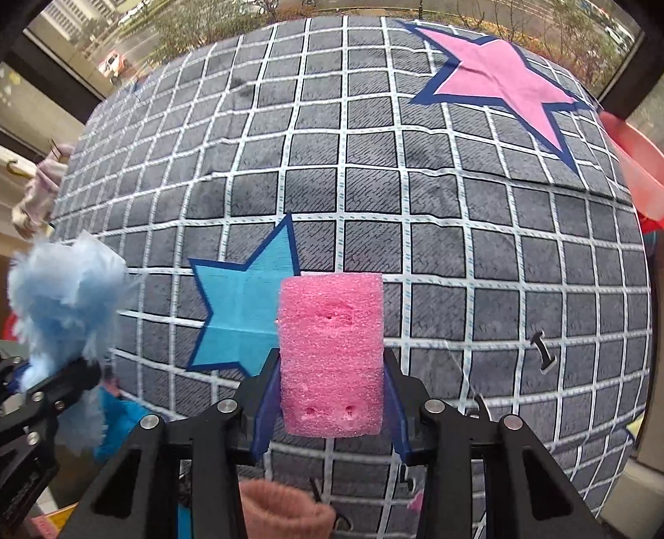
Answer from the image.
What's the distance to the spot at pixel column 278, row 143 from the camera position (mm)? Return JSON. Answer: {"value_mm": 198}
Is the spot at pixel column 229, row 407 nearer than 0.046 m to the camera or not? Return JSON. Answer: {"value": false}
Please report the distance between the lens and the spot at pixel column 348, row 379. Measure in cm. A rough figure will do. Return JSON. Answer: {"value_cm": 10}
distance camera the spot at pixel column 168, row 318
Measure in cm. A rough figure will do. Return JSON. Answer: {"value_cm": 18}
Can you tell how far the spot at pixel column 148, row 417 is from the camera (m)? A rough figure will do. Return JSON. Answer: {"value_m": 0.06}
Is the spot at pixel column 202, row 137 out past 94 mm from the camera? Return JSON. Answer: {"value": true}
